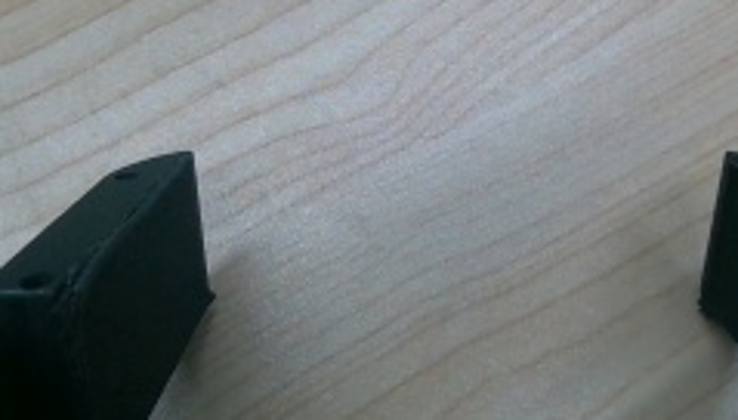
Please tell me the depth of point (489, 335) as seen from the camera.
about 98 millimeters
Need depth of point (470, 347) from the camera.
about 98 millimeters
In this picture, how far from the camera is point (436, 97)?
about 115 millimeters
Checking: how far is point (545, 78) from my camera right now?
about 116 millimeters
